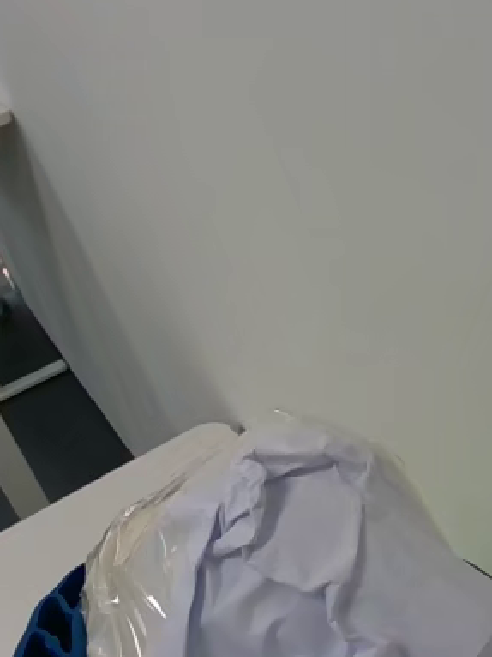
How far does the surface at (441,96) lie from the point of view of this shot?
Depth: 29.3cm.
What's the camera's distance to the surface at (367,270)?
About 40.5cm.
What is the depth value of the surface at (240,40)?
Maybe 42.5cm.
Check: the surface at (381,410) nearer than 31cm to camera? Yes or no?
no
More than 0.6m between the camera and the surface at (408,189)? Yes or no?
no
